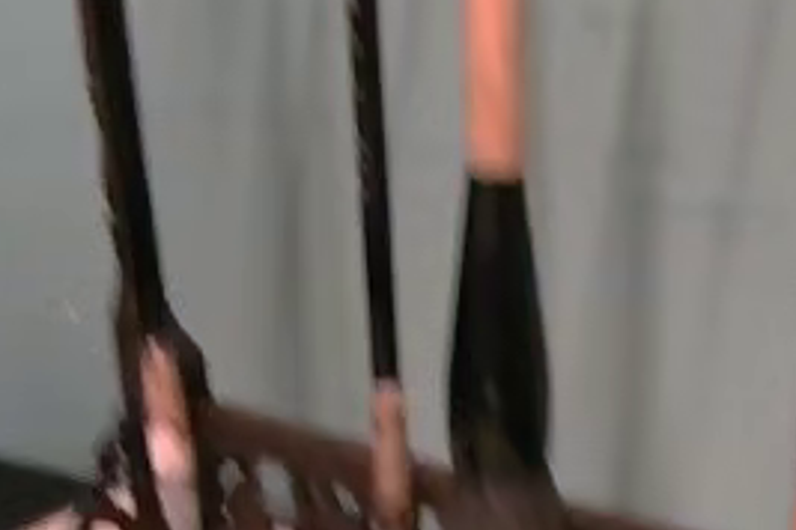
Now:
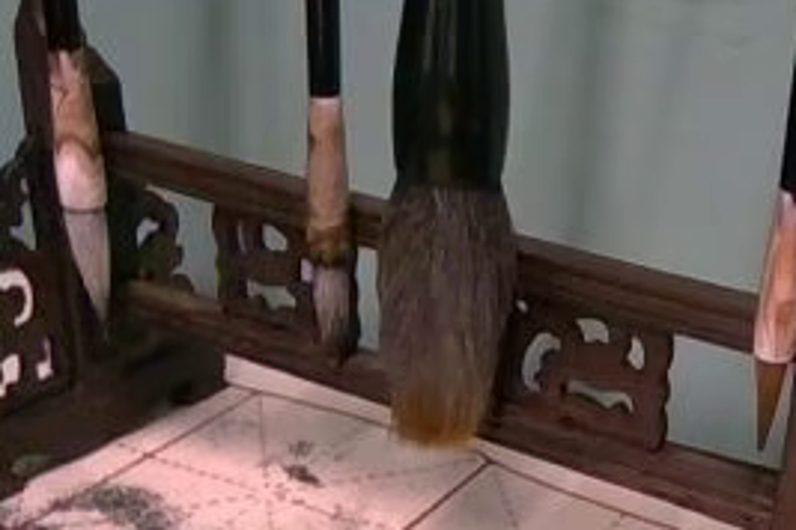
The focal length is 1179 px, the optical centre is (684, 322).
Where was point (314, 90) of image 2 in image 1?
[377, 371]
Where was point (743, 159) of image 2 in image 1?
[783, 382]
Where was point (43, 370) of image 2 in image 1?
out of view
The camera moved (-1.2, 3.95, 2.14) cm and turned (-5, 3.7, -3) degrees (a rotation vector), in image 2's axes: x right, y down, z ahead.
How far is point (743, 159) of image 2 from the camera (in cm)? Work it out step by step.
Match in image 1: (783, 382)
Lens distortion: small
Corrected for the turn = (783, 382) rotated by (5, -3.7, 3) degrees = (706, 282)
Disparity in y = 282 - 159 = 123 px
Pixels from centre = 282 - 322 = -40 px
Depth = (focal length * move down - pixels from centre * move ahead) / disparity = (1179 * 3.95 - (-40) * 2.14) / 123 = (4657.05 - (-85.6)) / 123 = 4742.65 / 123 = 38.6 cm
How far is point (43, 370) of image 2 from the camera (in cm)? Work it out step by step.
Match in image 1: out of view, so can't triangulate
Depth by eye: about 36.1 cm
